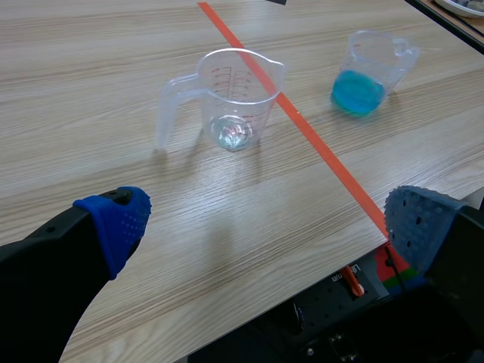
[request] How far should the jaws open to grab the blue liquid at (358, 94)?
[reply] The blue liquid at (358, 94) is approximately 7.2 cm in width.
